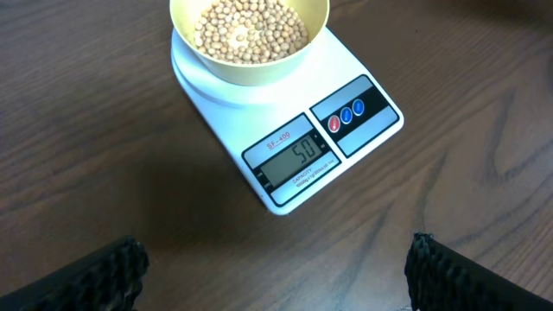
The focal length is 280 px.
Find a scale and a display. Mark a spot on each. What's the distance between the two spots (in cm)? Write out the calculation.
Scale: pixel (298, 126), depth ≈ 24.5 cm
Display: pixel (302, 152), depth ≈ 23.9 cm
Offset in the image plane ≈ 2.3 cm
Depth offset = 24.5 - 23.9 = 0.6 cm
Total distance = √(offset in the image plane² + depth offset²) = √(2.3² + 0.6²) = 2.4 cm
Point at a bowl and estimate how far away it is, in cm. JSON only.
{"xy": [240, 73], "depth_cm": 21.3}
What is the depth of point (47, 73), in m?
0.275
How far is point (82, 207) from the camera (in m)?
0.233
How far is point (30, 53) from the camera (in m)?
0.282
